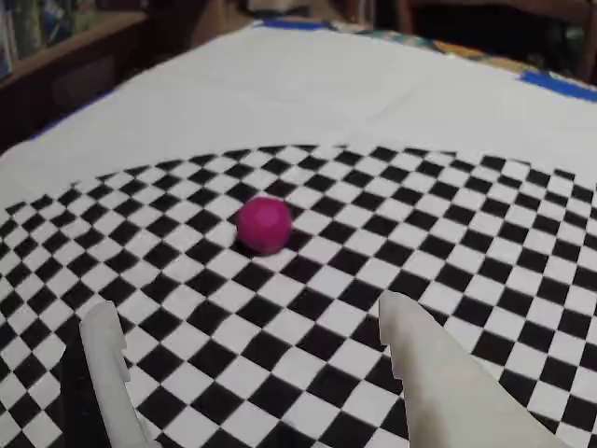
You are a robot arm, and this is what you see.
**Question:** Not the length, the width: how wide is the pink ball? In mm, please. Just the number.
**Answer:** 32

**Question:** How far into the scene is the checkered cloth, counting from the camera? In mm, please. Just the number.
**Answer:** 254

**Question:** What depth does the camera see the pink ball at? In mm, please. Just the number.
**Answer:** 295

